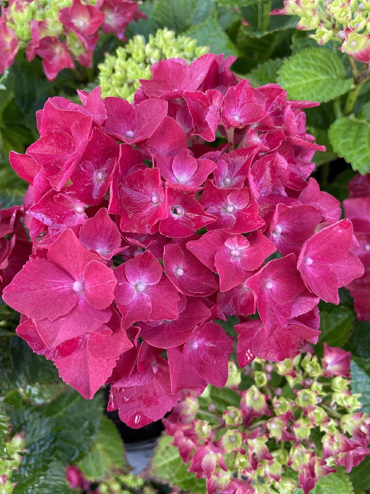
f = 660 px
Prompt: Out of the green leaf at (54, 434) and the point at (80, 287), which one is the farther away?
A: the green leaf at (54, 434)
B: the point at (80, 287)
Response: A

Prompt: Out of the point at (218, 217) and the lime green budding florets at (142, 60), which one is the farther away?
A: the lime green budding florets at (142, 60)
B: the point at (218, 217)
Response: A

Prompt: Out of the point at (360, 19) and the point at (336, 71), which one is the farther away?
A: the point at (336, 71)
B: the point at (360, 19)
Response: A

